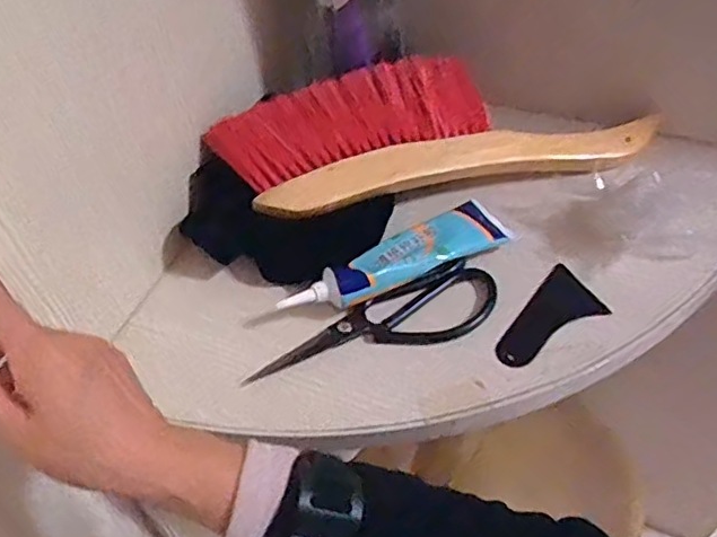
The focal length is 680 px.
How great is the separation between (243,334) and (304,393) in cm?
7.2

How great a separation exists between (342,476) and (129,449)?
0.113 metres

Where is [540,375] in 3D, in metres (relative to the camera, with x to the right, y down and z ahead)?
(0.123, 0.072, 0.461)

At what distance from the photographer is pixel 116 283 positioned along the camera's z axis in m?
0.501

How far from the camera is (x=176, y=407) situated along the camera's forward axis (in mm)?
458

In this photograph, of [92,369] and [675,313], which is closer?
[92,369]

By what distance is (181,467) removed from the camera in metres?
0.339

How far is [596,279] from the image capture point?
0.510m

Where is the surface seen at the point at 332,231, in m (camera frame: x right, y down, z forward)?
(-0.021, -0.029, 0.550)

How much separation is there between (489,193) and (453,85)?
0.304 ft

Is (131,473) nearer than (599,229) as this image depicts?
Yes

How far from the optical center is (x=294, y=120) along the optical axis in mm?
541

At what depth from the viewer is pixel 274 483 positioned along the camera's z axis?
347 millimetres

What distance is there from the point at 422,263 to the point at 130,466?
0.251 meters

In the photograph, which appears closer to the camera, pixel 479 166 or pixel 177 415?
pixel 177 415

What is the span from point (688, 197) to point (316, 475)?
0.349m

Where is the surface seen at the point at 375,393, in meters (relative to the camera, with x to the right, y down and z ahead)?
(0.011, 0.085, 0.458)

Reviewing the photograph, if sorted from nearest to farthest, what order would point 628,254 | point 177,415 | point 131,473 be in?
point 131,473, point 177,415, point 628,254

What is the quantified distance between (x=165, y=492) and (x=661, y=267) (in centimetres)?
38.2

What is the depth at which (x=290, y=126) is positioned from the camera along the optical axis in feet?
1.771

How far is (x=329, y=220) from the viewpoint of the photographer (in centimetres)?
55.0

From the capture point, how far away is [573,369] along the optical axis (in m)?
0.462

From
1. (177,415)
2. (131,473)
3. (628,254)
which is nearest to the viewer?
(131,473)
